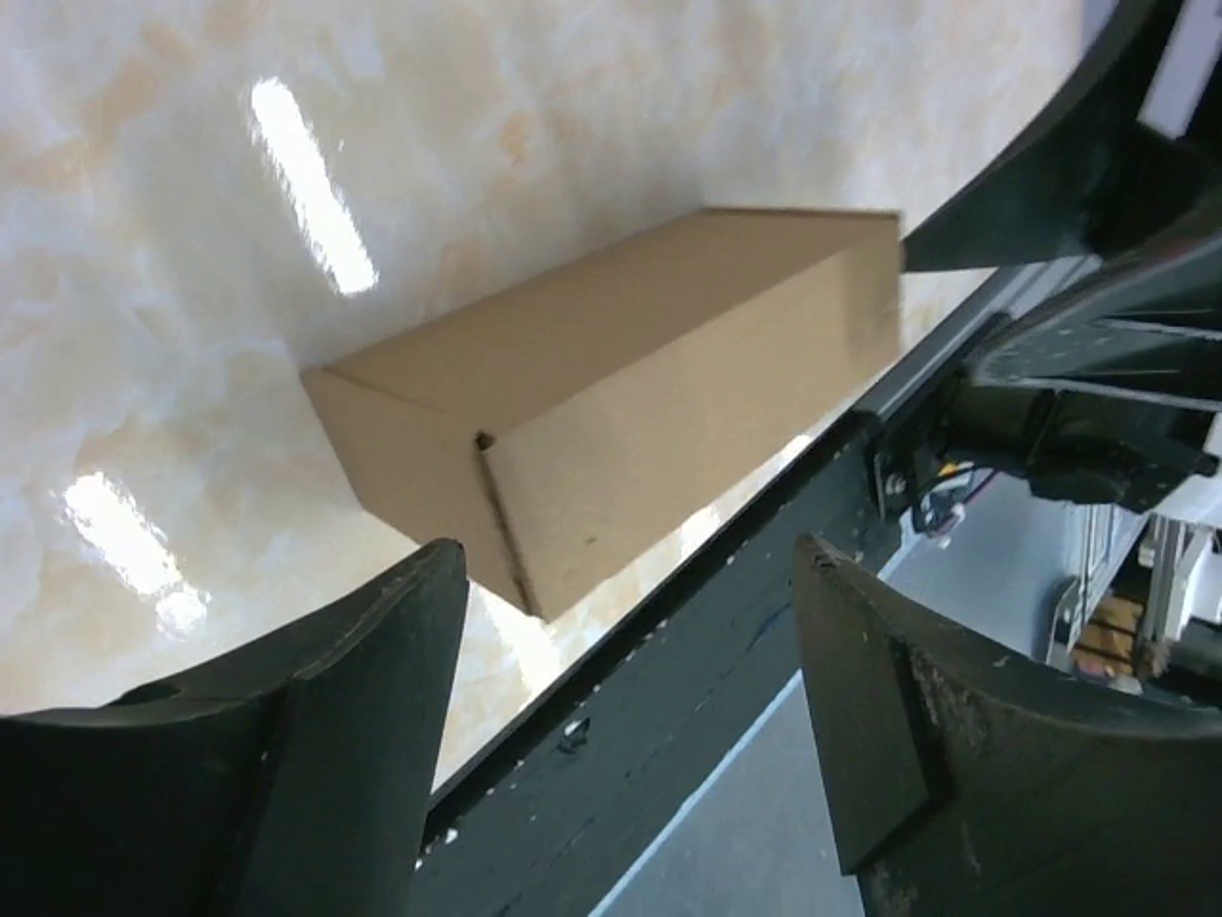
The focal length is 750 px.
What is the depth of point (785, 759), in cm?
48.0
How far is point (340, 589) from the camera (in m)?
0.246
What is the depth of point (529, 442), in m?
0.172
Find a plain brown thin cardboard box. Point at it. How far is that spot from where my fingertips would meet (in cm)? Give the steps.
Where the fingertips would meet: at (625, 556), depth ≈ 14.9 cm
Plain brown thin cardboard box: at (548, 428), depth ≈ 17.5 cm
Forward = object depth - fingertip depth = 17.5 - 14.9 = 2.6 cm
Right of the fingertips ≈ -1.8 cm
Down from the fingertips ≈ -2.6 cm
Total distance = √(forward² + right² + down²) = √(2.6² + (-1.8)² + (-2.6)²) = 4.1 cm
